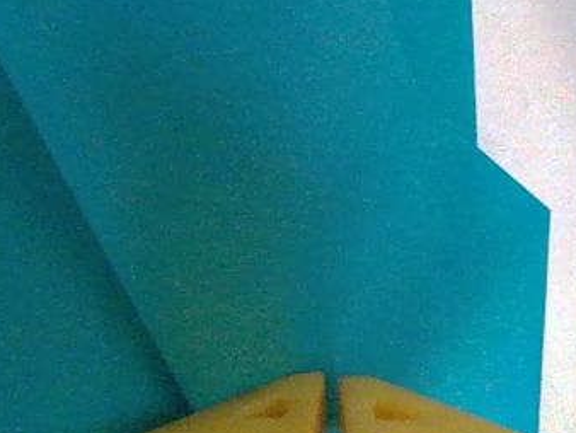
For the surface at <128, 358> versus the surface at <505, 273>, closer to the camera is the surface at <128, 358>.
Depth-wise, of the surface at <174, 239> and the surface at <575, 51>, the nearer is the surface at <174, 239>.
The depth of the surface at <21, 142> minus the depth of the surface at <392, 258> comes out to -27 mm.
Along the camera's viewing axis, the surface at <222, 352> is 84 mm out.
